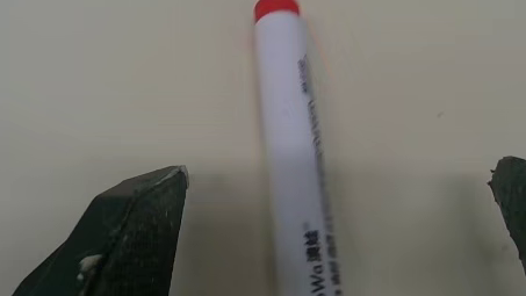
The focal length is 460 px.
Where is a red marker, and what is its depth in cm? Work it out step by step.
Location: (304, 219)
Edge pixels: (272, 208), (327, 203)
Span in the image = sqrt((327 - 272)^2 + (208 - 203)^2) = 55 px
Physical span: about 1.3 cm
Distance = focal length * physical span / span in the image = 460 * 1.3 / 55 = 10.9 cm
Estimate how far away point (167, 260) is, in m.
0.086
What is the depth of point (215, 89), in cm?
13.2
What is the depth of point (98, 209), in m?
0.074
